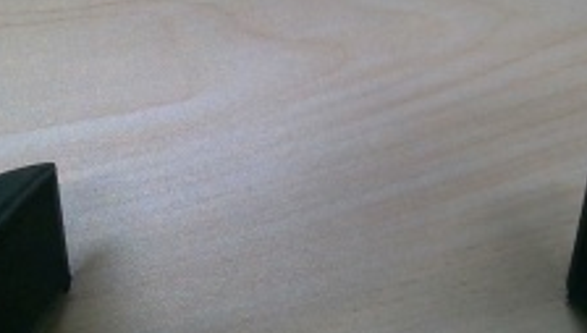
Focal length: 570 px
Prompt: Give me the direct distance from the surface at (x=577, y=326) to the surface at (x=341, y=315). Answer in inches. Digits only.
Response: 1.6

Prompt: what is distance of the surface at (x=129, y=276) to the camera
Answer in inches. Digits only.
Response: 4.0

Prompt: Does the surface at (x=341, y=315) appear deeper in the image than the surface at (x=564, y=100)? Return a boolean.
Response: false

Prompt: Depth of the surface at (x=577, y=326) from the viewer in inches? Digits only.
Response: 4.0

